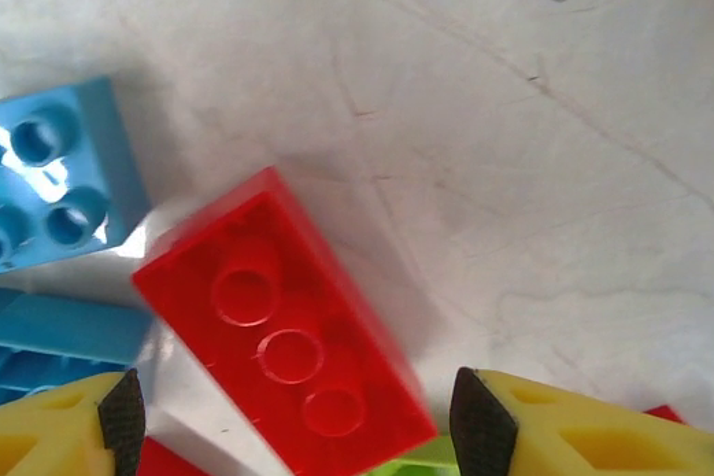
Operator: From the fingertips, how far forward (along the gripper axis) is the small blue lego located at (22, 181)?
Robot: Estimated 2.4 cm.
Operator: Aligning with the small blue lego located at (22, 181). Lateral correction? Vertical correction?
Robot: 5.2 cm left and 3.0 cm up to line up with the small blue lego located at (22, 181).
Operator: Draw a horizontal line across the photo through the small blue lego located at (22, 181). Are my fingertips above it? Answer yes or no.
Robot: No.
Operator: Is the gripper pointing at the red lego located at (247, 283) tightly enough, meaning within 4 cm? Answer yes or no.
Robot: Yes.
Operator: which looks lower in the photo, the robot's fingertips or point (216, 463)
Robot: In the photo, point (216, 463) appears lower than the robot's fingertips.
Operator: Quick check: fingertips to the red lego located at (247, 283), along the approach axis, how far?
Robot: The red lego located at (247, 283) is 1.6 cm ahead.
